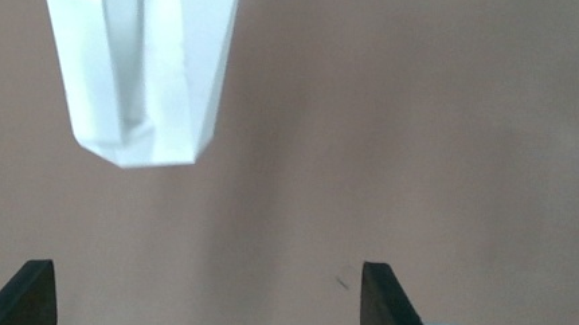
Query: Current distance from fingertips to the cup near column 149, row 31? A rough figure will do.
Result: 11 centimetres.
